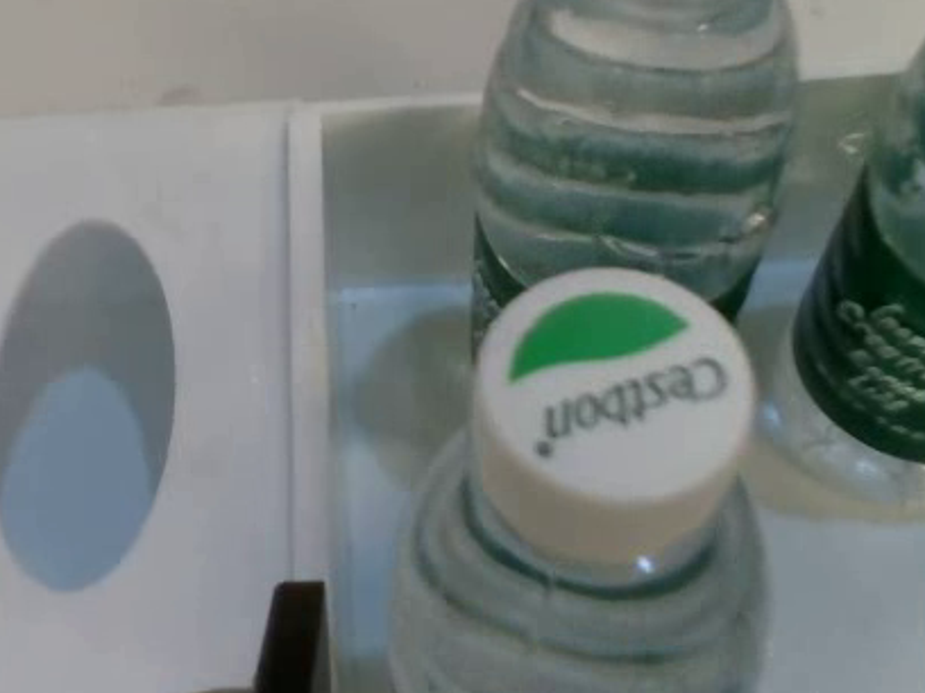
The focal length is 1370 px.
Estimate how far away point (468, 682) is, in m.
0.192
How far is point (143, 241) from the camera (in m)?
0.309
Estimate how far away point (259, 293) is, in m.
0.300
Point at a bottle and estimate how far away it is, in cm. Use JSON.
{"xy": [579, 614], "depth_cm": 17.4}
